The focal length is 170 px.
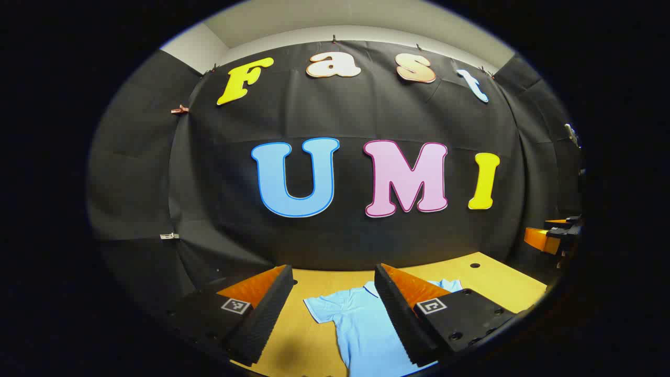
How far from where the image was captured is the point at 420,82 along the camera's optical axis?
20.54 inches

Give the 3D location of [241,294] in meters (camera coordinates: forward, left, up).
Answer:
(0.079, 0.062, -0.078)

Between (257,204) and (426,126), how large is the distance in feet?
2.503

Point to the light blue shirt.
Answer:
(361, 327)

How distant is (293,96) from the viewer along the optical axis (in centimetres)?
56.4

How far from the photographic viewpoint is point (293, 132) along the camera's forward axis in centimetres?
57.9

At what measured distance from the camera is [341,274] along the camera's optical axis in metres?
0.650

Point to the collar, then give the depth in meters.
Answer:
(370, 288), 0.507 meters

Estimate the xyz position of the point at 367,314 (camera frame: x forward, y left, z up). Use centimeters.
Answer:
(35.9, -9.9, -41.2)

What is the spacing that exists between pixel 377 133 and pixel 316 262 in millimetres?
646

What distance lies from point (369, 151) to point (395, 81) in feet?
1.309

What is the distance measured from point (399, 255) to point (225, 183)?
81.3cm

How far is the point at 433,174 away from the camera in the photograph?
22.25 inches

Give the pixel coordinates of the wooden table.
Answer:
[314, 345]

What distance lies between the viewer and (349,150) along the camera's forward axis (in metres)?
0.580

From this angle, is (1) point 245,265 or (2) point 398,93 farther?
(1) point 245,265

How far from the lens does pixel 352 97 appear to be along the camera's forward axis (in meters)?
0.557

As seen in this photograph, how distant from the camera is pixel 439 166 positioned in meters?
0.559
